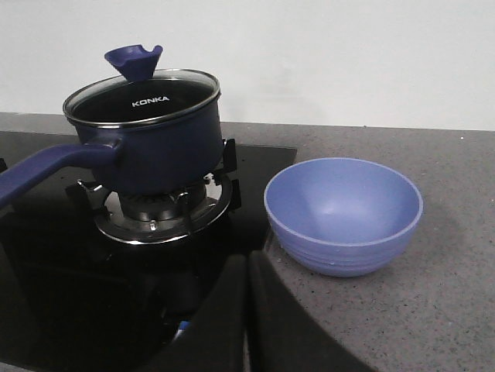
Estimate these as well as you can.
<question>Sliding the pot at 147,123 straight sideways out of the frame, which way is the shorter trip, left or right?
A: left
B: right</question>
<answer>A</answer>
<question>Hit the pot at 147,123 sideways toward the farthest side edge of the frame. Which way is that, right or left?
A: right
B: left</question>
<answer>A</answer>
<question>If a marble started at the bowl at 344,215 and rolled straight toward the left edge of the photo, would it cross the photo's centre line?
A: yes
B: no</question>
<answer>A</answer>
